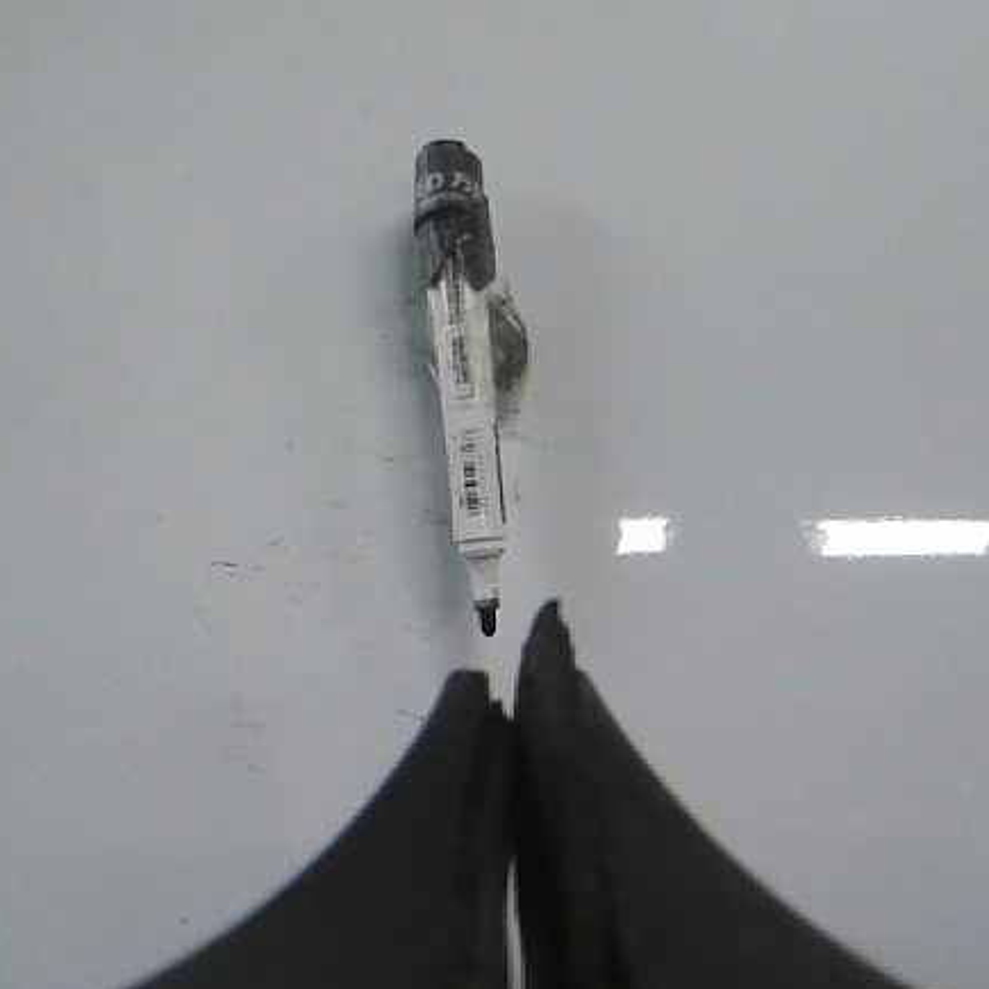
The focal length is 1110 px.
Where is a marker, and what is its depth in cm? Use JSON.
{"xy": [478, 330], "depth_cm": 30.6}
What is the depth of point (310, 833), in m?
0.315
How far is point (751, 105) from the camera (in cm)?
33.9
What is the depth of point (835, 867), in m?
0.311
